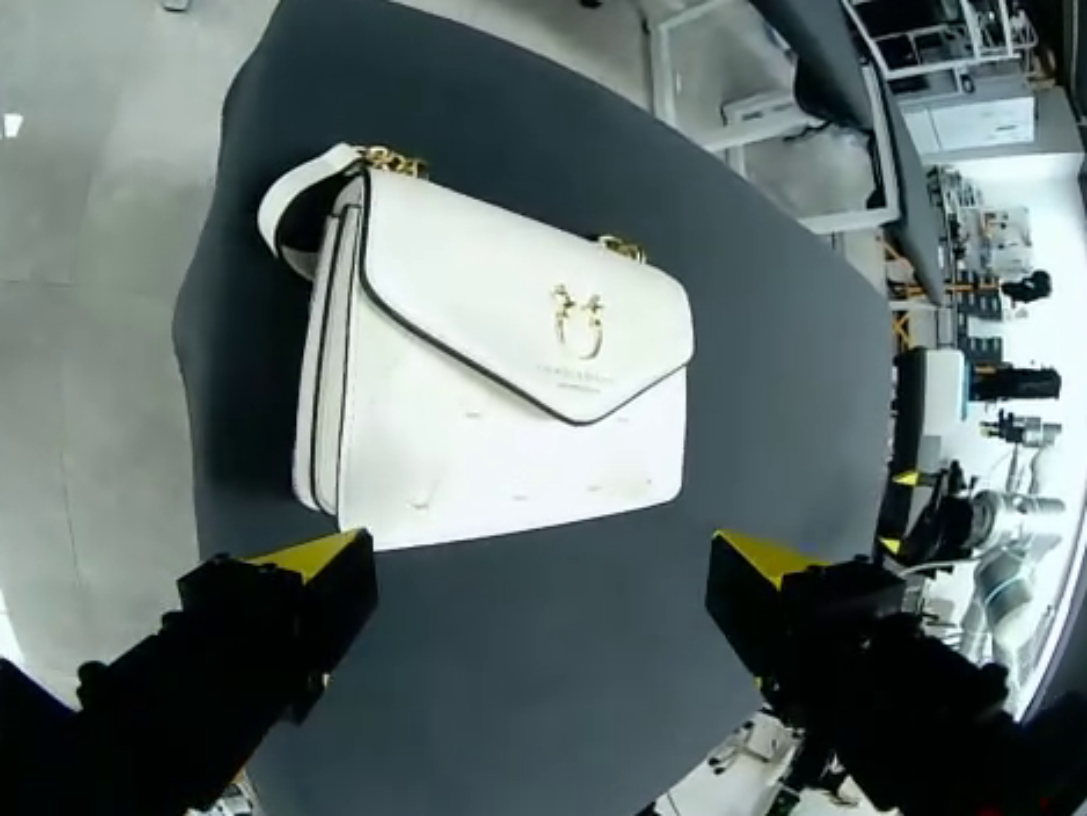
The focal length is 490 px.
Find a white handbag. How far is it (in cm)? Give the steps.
Position in the image: (490, 388)
Endpoints: (464, 198), (510, 530)
Apparent span = √((510 - 464)² + (530 - 198)²) = 335 px
True span ≈ 13.1 cm
Distance = focal length · true span / apparent span = 490 · 13.1 / 335 = 19.2 cm
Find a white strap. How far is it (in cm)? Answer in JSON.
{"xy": [341, 156], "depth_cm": 17.2}
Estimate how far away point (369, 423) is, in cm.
14.9
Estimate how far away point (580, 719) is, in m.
0.310
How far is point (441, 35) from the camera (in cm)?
23.4
